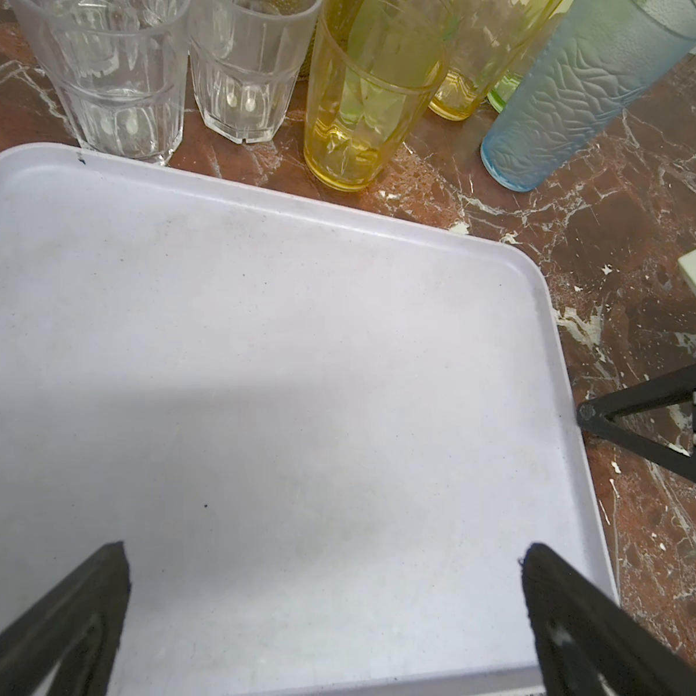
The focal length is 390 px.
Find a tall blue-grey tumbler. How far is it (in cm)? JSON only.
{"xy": [618, 42], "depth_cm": 25.1}
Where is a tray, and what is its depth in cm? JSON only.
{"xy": [251, 380], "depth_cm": 22.8}
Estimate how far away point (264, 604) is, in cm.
19.1
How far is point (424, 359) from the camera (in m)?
0.268
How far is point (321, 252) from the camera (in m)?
0.274
